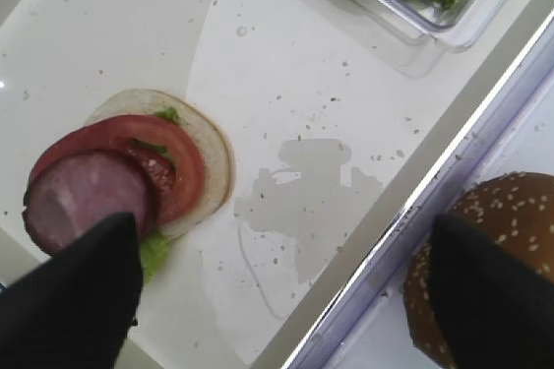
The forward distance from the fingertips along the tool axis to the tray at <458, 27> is 11.2 cm.
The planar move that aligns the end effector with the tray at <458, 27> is 7.6 cm to the right and 3.4 cm up.
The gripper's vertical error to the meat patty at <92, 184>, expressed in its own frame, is 3.9 cm down.
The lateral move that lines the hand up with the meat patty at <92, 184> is 9.0 cm to the left.
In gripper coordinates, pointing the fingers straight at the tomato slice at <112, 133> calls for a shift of 8.6 cm to the left and 2.2 cm down.
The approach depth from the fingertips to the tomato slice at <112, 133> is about 12.5 cm.
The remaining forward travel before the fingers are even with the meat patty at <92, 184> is 10.3 cm.
